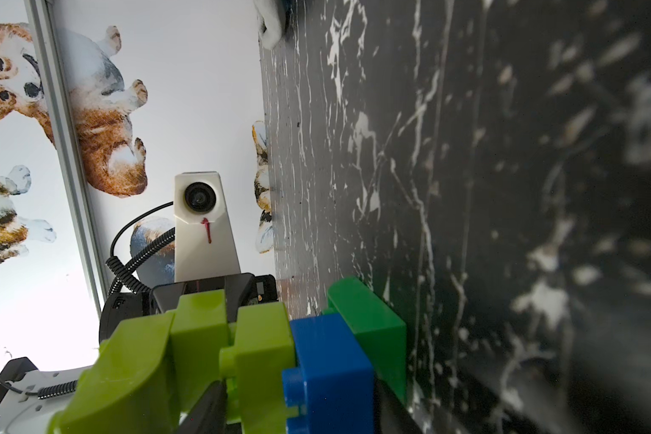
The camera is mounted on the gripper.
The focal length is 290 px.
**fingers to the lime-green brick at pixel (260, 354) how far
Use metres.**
About 0.023 meters straight-line.

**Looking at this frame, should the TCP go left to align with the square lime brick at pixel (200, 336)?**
Yes.

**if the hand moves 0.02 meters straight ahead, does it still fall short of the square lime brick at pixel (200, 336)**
No.

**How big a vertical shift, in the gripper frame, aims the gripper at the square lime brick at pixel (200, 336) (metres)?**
Around 0.015 meters up, I think.

